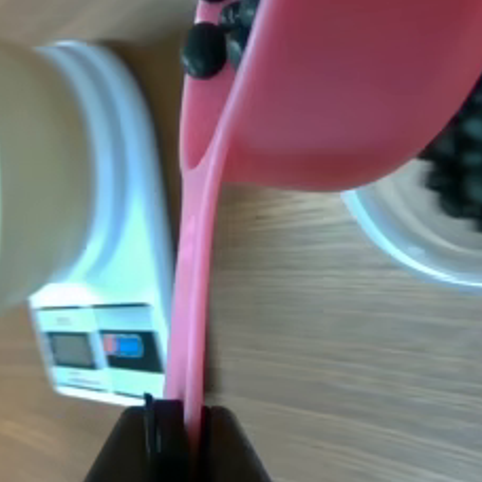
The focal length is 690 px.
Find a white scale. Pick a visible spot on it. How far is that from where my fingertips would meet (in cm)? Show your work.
Where the fingertips would meet: at (179, 441), depth ≈ 9.5 cm
White scale: at (100, 307), depth ≈ 40.2 cm
Ahead = object depth - fingertip depth = 40.2 - 9.5 = 30.7 cm
Right of the fingertips ≈ -4.7 cm
Down from the fingertips ≈ 3.4 cm
Straight-line distance = √(ahead² + right² + down²) = √(30.7² + (-4.7)² + 3.4²) = 31.2 cm
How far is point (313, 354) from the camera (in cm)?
30.1
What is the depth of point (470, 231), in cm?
17.4
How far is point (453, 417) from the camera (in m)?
0.249
